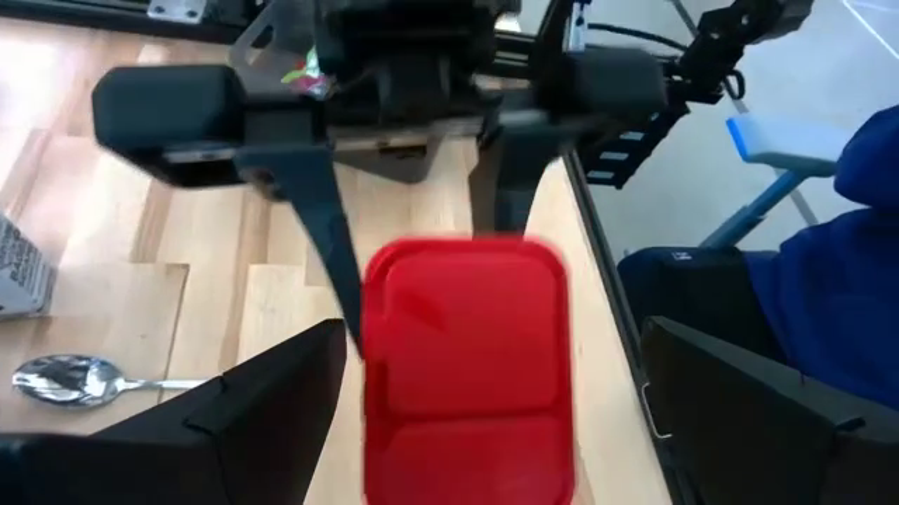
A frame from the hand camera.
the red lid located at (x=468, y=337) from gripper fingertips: 1.6 centimeters
